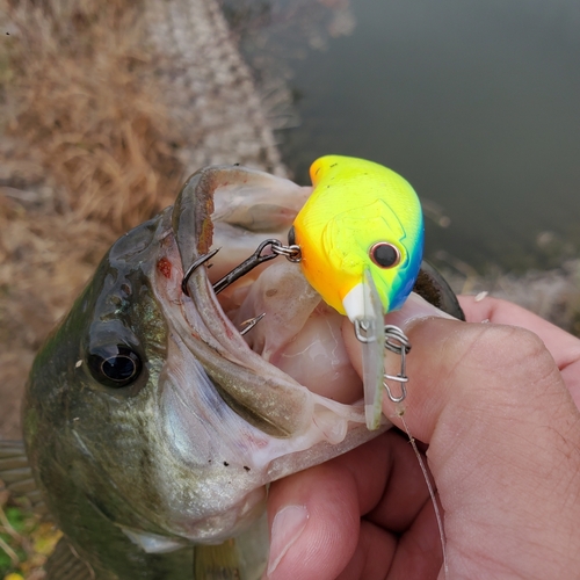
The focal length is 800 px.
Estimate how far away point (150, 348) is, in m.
0.217
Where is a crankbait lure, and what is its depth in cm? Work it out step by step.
Pixel: (363, 255)
Edge pixels: (347, 158), (377, 425)
Span in pixels = √((377 - 347)² + (425 - 158)²) = 269 px
Actual span ≈ 6.4 cm
Distance = focal length × actual span / span in pixels = 800 × 6.4 / 269 = 19.0 cm
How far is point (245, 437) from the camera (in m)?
0.216
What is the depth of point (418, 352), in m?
0.200
